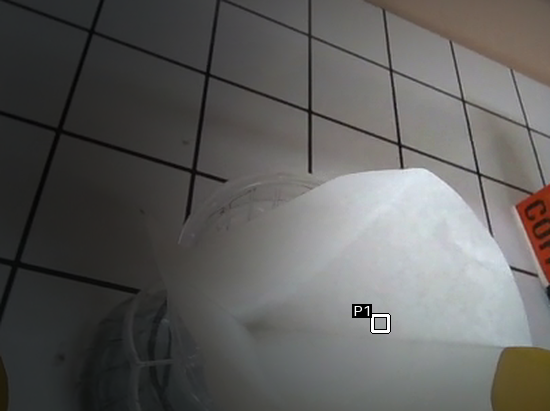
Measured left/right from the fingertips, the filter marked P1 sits 4 centimetres to the right.
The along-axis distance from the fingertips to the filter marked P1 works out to 5 centimetres.
